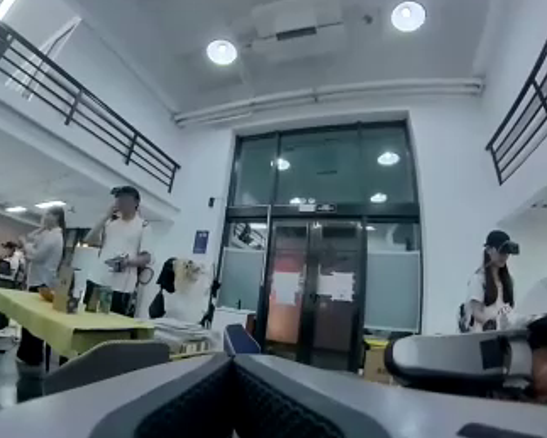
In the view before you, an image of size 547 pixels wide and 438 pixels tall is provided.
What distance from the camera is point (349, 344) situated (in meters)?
3.67

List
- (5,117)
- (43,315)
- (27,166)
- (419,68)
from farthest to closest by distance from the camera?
(419,68)
(27,166)
(5,117)
(43,315)

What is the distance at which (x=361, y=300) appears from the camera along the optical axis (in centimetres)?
386.0

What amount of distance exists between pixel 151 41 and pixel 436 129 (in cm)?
550.9

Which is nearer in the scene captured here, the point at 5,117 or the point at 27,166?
the point at 5,117

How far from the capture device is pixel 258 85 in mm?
4999

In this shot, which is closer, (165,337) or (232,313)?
(165,337)

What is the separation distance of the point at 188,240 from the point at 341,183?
3.02 m

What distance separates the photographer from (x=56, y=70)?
2.42m

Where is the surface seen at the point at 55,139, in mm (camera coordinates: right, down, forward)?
(-2703, -1061, 2431)

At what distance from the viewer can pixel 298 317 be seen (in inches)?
158.28

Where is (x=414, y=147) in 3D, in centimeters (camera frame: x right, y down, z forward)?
(243.1, -121.4, 417.5)

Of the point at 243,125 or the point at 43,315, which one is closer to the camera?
the point at 43,315

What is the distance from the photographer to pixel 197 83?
5366 mm

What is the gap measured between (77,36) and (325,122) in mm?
4631

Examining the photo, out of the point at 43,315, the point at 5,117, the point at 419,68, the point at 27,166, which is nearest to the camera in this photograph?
the point at 43,315

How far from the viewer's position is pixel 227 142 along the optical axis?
5.18 meters

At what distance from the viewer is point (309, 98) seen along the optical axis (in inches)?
182.71

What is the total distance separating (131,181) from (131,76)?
2137 mm

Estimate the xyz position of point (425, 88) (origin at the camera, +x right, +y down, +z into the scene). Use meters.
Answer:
(2.725, -2.262, 4.026)

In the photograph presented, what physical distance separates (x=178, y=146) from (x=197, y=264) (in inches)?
112.85

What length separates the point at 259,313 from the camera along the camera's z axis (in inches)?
162.77

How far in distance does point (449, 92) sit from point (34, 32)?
7.86 m
